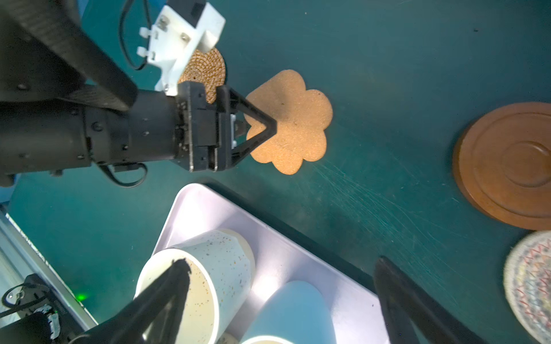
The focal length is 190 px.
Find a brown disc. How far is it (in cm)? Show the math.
Pixel: (502, 152)
Endpoints: (501, 107), (501, 221)
Size in the image = 221 - 107 = 114 px
Physical size ≈ 10.1 cm
Depth = focal length · physical size / size in the image = 190 · 10.1 / 114 = 16.8 cm
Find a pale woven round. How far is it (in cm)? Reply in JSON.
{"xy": [205, 69], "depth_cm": 29.3}
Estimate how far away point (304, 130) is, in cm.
24.3
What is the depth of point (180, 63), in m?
0.159
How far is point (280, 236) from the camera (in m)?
0.242
